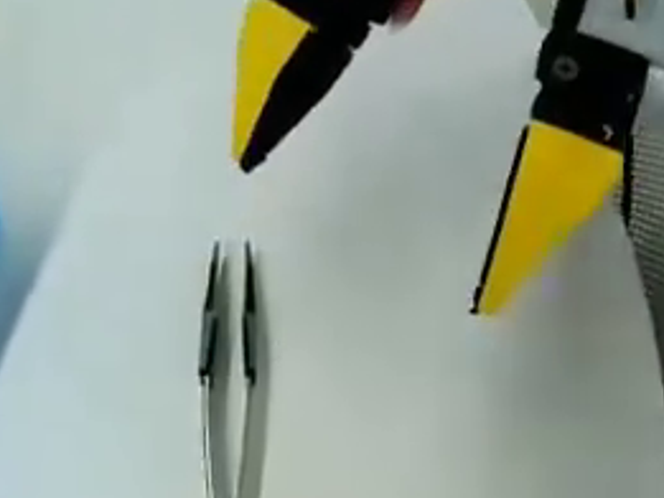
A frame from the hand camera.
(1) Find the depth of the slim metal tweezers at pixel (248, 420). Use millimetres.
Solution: 139 millimetres from the camera.
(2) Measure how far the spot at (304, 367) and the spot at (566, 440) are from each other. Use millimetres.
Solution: Close to 84 millimetres.
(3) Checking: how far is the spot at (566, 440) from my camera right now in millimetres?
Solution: 146 millimetres, roughly.
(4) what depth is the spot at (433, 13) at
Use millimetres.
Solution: I'd estimate 288 millimetres.
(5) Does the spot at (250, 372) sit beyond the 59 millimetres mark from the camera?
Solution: Yes
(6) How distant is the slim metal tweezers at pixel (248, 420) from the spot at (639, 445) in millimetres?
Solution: Roughly 127 millimetres in a straight line.
